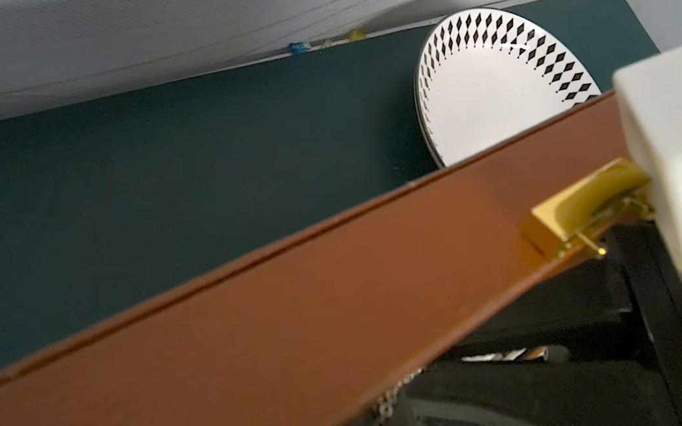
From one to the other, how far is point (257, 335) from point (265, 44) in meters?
0.31

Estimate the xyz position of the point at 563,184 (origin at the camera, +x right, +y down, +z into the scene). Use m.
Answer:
(0.051, -0.006, 0.096)

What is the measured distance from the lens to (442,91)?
0.36 m

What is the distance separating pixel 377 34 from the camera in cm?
38.4

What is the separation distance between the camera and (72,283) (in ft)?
0.84

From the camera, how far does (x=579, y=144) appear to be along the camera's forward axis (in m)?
0.10

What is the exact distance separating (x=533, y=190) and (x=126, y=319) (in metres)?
0.08

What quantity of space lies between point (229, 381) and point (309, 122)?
0.917 feet

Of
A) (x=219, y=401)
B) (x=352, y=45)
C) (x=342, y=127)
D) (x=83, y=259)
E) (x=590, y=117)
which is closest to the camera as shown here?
(x=219, y=401)

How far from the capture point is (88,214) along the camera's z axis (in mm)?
270

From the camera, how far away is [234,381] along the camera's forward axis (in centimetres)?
6.5

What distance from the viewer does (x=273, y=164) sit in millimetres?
313

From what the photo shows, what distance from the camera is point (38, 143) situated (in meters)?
0.27

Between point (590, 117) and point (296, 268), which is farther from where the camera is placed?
point (590, 117)

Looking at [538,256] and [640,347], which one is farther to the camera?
[640,347]

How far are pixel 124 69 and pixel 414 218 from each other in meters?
0.28

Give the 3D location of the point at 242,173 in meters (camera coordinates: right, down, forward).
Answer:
(-0.066, -0.027, 0.304)

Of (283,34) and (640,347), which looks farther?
(283,34)

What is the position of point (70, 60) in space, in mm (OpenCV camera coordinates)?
(-163, -88, 272)

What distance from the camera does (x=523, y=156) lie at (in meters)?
0.10

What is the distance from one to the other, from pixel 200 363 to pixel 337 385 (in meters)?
0.02

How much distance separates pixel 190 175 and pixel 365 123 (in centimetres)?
13.4

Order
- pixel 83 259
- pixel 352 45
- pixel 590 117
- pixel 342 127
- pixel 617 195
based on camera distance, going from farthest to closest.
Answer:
pixel 352 45 > pixel 342 127 > pixel 83 259 > pixel 590 117 > pixel 617 195
